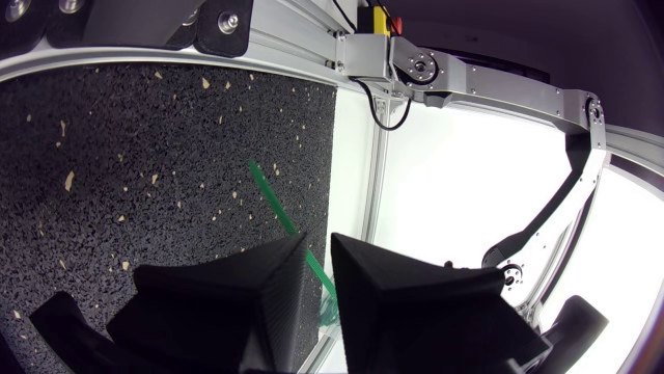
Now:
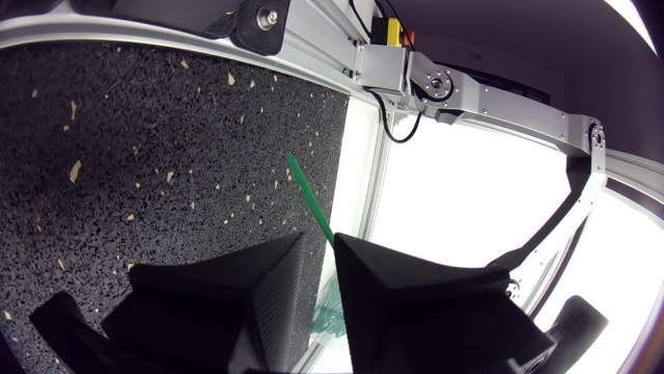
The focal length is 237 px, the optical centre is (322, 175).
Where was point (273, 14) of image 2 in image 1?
[233, 17]
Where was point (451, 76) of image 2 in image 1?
[436, 58]
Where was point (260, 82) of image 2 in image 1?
[236, 83]
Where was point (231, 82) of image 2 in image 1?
[206, 86]
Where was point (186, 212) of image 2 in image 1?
[173, 211]
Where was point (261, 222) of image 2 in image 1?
[252, 217]
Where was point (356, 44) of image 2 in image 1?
[336, 35]
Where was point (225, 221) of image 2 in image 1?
[213, 218]
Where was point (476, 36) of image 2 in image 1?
[471, 19]
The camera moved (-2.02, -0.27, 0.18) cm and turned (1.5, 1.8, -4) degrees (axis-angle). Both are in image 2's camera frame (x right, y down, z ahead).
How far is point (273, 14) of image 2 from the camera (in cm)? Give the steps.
Same point in image 1: (233, 17)
Lens distortion: too large to triangulate
Estimated depth ≈ 10.3 cm
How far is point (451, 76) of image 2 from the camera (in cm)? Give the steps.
Same point in image 1: (436, 58)
Lens distortion: too large to triangulate
Estimated depth ≈ 23.1 cm
